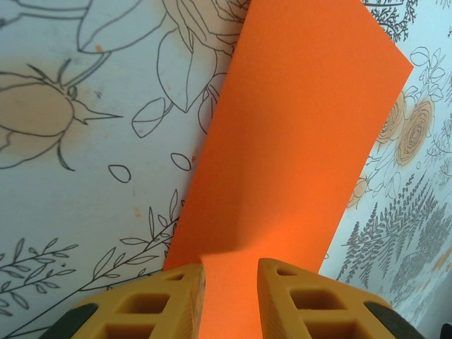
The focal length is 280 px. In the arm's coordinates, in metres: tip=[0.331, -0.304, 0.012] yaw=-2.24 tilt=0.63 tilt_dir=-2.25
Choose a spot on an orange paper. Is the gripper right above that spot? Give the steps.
Orange paper: pixel (316, 78)
Spot straight below the gripper: (221, 266)
Gap right in the image ≈ 0.039 m
Gap up in the image ≈ 0.059 m
Image right, in the arm's axes = (cos(yaw), sin(yaw)) = (cos(-2.24), sin(-2.24)) = (-0.620, -0.784)
Image up, in the arm's axes = (-sin(yaw), cos(yaw)) = (0.784, -0.620)
Move = gap right * image right + gap up * image up = 0.039 * (-0.620, -0.784) + 0.059 * (0.784, -0.620) = (0.022, -0.067) m
Target = tip + move = (0.331, -0.304) + (0.022, -0.067) = (0.353, -0.371) m
Distance to move = sqrt(0.022^2 + (-0.067)^2) = 0.071 m
Lined up (within 0.02 m)? 0.071 >= 0.02, so no
